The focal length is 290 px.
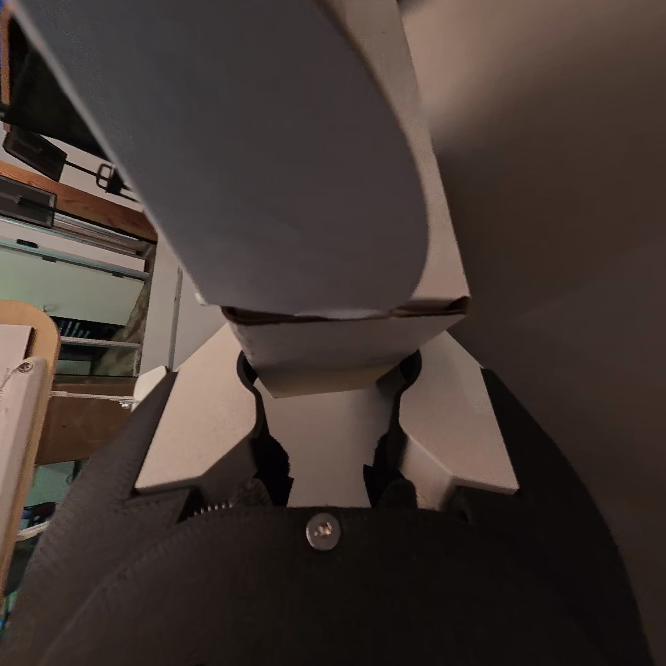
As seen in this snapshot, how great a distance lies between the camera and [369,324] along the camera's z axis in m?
0.062

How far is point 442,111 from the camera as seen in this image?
15.7 cm

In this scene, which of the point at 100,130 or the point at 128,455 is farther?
the point at 128,455

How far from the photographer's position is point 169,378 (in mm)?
88

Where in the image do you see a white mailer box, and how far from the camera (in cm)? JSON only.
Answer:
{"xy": [286, 170], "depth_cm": 3.9}

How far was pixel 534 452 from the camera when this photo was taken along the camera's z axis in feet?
0.219

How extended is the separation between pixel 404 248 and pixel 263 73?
1.20 inches

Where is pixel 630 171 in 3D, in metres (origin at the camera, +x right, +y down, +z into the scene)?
(0.102, -0.056, 0.099)

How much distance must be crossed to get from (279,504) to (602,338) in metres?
0.192

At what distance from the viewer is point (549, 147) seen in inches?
4.65

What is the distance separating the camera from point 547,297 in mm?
111

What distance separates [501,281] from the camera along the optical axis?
12.3 cm

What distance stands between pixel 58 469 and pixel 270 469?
7.035 m

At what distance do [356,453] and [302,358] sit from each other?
10.2cm

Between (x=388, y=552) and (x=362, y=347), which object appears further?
(x=362, y=347)

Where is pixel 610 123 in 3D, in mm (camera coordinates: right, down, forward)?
(102, -77, 105)

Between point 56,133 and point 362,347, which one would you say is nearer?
point 362,347

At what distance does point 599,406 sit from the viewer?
0.097 metres
